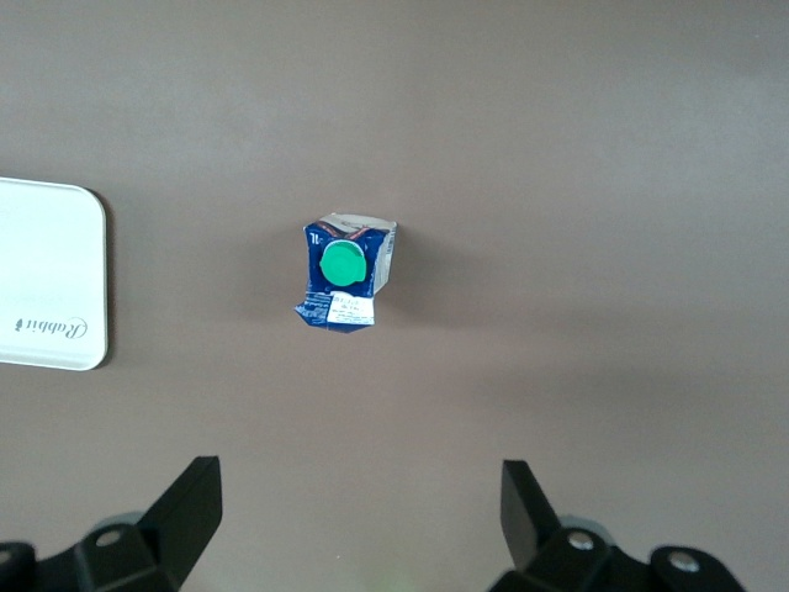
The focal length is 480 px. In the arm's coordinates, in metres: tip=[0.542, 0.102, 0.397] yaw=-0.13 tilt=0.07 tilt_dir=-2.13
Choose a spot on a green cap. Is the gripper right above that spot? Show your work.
Green cap: pixel (343, 264)
Going straight down, the gripper lands at: (395, 287)
Offset right in the image ≈ -0.034 m
Offset up in the image ≈ 0.049 m
Image right, in the arm's axes = (cos(yaw), sin(yaw)) = (cos(-0.13), sin(-0.13)) = (0.992, -0.130)
Image up, in the arm's axes = (-sin(yaw), cos(yaw)) = (0.130, 0.992)
Move = offset right · image right + offset up · image up = -0.034 · (0.992, -0.130) + 0.049 · (0.130, 0.992) = (-0.027, 0.053) m
Target = tip + move = (0.542, 0.102) + (-0.027, 0.053) = (0.515, 0.155) m
Distance to move = √((-0.027)² + 0.053²) = 0.059 m
Lined up (within 0.02 m)? 0.059 ≥ 0.02, so no
